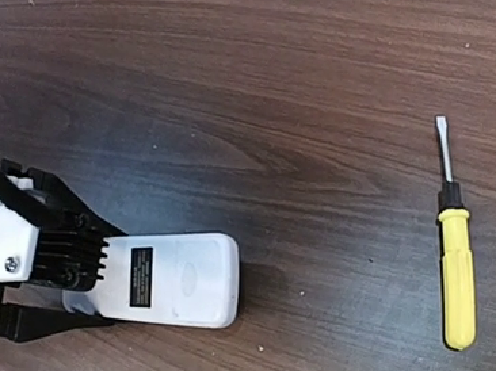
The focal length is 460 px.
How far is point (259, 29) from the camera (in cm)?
36.9
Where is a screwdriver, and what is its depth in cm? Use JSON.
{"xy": [457, 263], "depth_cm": 23.9}
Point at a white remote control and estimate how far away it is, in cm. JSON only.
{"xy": [161, 279], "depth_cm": 26.8}
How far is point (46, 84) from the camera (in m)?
0.416
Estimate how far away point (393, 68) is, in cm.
32.0
